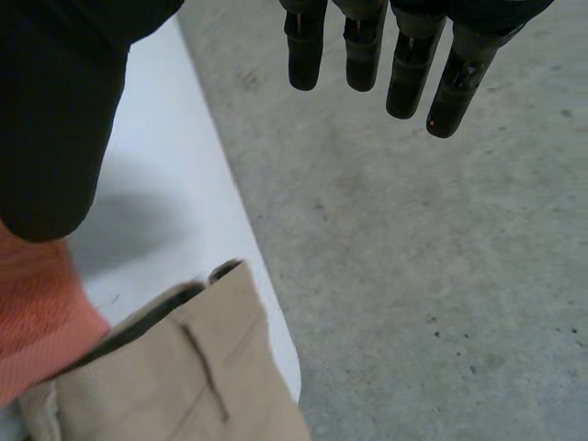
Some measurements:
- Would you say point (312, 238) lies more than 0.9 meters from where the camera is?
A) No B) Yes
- A
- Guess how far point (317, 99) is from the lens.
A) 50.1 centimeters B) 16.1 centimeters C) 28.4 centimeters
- A
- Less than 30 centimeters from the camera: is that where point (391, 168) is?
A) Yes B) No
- B
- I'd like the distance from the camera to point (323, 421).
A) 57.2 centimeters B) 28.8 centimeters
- A
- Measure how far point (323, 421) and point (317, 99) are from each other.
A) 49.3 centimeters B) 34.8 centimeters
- A
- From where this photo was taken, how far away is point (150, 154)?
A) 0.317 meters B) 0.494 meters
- A
